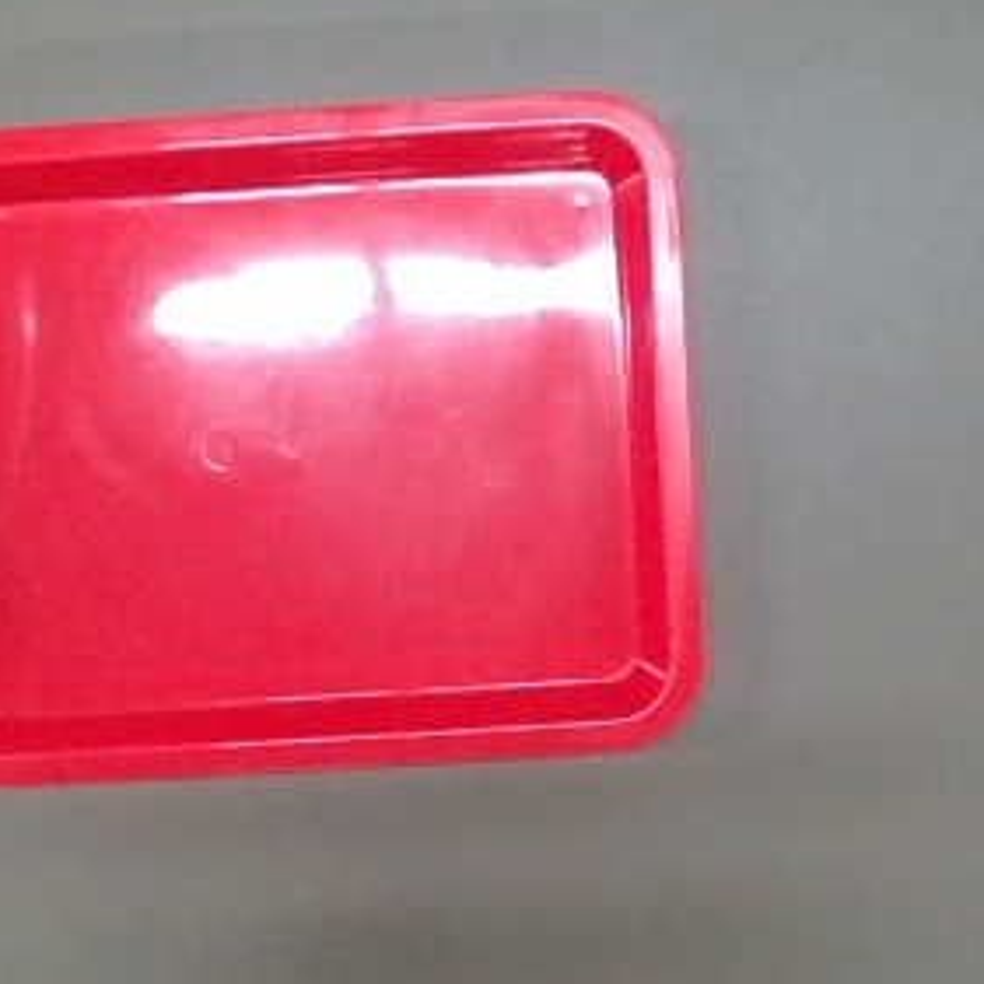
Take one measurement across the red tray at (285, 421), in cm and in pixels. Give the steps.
Actual size ≈ 26.2 cm
Edge pixels: (258, 115), (298, 769)
Size in pixels = sqrt((298 - 258)^2 + (769 - 115)^2) = 655 px
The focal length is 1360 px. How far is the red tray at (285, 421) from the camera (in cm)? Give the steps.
Distance from the camera = focal length * actual size / size in pixels = 1360 * 26.2 / 655 = 54.4 cm
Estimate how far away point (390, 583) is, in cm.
57.6
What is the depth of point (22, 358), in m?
0.567
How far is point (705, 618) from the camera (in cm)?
57.9
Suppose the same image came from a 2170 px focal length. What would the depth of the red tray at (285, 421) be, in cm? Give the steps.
Distance from the camera = focal length * actual size / size in pixels = 2170 * 26.2 / 655 = 86.8 cm
